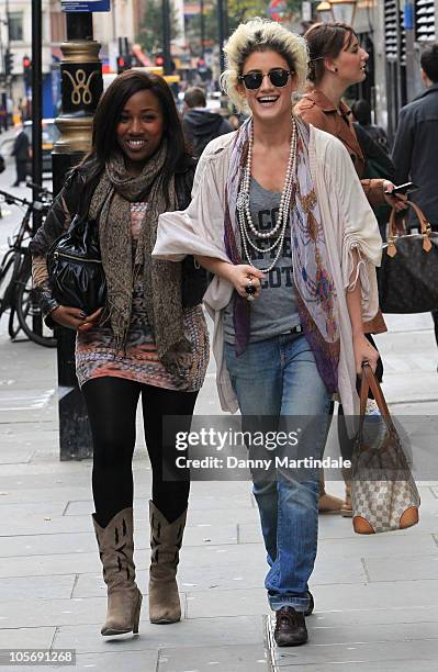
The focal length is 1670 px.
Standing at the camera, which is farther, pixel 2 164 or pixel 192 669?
pixel 2 164

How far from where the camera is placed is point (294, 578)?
493 centimetres

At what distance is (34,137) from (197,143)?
4562mm

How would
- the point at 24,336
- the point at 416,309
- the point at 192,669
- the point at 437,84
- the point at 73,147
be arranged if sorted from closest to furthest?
the point at 192,669, the point at 416,309, the point at 73,147, the point at 437,84, the point at 24,336

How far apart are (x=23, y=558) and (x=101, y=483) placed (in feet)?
4.32

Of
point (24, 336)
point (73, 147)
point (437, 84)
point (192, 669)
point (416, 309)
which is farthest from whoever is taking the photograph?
point (24, 336)

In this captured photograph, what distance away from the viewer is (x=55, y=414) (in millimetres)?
9930

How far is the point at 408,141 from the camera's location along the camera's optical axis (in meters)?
9.67

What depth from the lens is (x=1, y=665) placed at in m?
4.86

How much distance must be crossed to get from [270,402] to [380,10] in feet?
99.8

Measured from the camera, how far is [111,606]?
16.5 feet

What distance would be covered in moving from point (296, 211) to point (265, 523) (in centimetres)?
99

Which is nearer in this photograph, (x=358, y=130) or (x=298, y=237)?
(x=298, y=237)

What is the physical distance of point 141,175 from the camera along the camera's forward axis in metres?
5.15

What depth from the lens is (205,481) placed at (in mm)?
7590

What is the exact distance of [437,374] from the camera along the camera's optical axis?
10273 mm

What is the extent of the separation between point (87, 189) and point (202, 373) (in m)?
0.68

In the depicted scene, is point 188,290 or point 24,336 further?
point 24,336

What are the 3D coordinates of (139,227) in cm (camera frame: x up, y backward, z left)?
(33, -513, 24)

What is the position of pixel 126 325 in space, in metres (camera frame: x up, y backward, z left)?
(0.03, -5.07, 0.28)

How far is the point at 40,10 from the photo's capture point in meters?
10.9

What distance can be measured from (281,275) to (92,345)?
0.65 metres

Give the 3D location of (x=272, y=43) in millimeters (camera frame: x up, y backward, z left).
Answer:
(874, -4980, -161)
